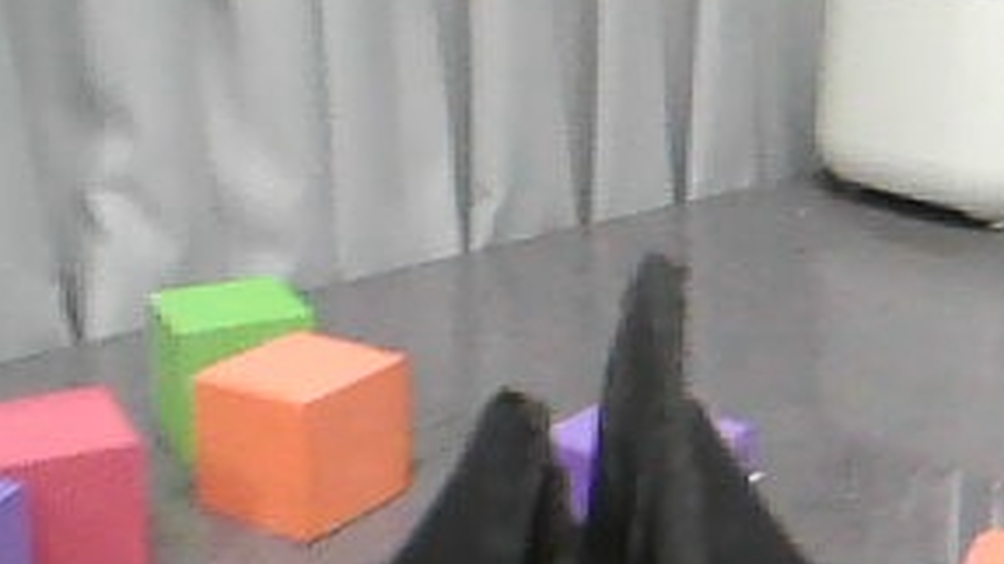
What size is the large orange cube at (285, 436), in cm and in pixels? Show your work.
Real span ≈ 8.7 cm
Endpoints: (197, 436), (411, 436)
Apparent span = 411 − 197 = 214 px
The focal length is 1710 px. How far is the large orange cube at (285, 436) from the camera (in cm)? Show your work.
Distance from the camera = focal length × real span ÷ apparent span = 1710 × 8.7 ÷ 214 = 69.5 cm
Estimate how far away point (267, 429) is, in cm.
67.8
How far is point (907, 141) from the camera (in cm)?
113.8
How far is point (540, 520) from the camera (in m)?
0.108
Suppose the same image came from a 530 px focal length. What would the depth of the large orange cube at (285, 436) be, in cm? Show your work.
Distance from the camera = focal length × real span ÷ apparent span = 530 × 8.7 ÷ 214 = 21.5 cm
